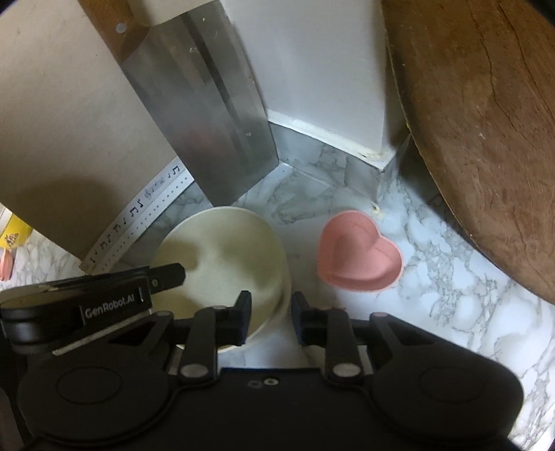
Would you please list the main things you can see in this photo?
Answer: In view are a black gripper, a cream bowl, a pink heart-shaped dish, a large brown wooden object, a grey metallic object and a marble-patterned surface.
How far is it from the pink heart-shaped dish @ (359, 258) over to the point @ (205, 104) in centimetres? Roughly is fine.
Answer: 19 cm.
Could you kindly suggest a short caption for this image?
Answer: Robot gripper over a cream bowl
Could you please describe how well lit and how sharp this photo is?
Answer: The photo is fairly evenly lit and reasonably clear, though a little soft in detail.
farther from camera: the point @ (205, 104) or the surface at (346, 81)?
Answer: The point @ (205, 104).
